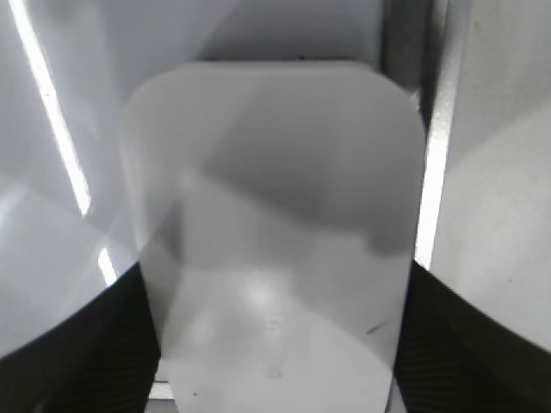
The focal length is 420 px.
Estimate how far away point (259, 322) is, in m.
0.102
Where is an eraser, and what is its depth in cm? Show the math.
Location: (275, 232)
Endpoints: (153, 237), (413, 237)
Apparent size = 413 - 153 = 260 px
Actual size ≈ 5.7 cm
Distance = focal length · actual size / apparent size = 420 · 5.7 / 260 = 9.2 cm
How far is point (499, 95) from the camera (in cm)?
11.1
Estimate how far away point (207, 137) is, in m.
0.086
